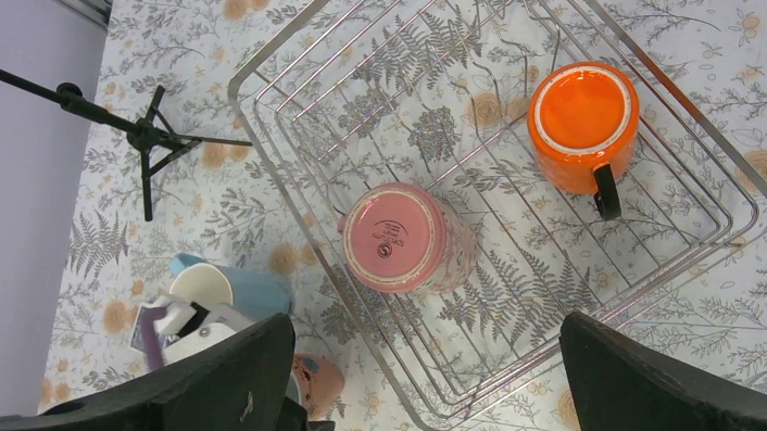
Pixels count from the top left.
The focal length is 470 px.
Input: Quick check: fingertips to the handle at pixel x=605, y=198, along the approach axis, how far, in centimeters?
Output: About 19.5 centimeters, forward only.
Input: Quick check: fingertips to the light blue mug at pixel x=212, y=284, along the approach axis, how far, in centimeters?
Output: About 20.3 centimeters, forward only.
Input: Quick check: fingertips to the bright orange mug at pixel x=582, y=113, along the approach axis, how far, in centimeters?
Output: About 23.5 centimeters, forward only.
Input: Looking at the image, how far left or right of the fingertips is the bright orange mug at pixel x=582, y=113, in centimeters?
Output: Approximately 11.7 centimeters to the right.
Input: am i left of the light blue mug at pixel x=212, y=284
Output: no
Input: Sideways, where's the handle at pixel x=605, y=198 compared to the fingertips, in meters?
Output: Roughly 0.139 meters to the right.
